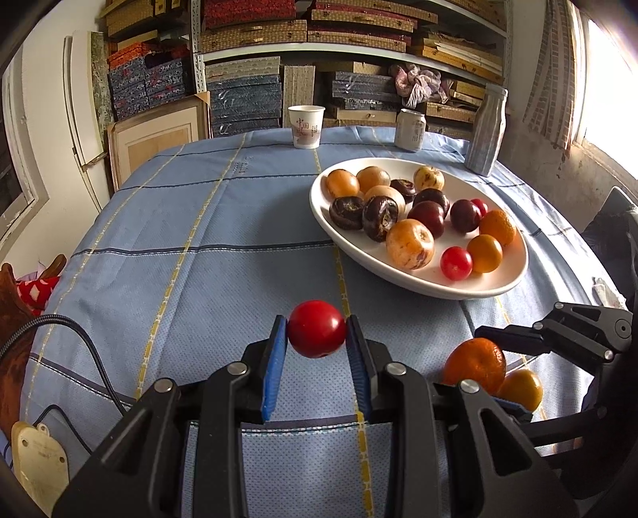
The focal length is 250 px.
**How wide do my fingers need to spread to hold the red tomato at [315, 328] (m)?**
approximately 0.03 m

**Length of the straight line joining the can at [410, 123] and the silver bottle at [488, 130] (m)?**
approximately 0.17 m

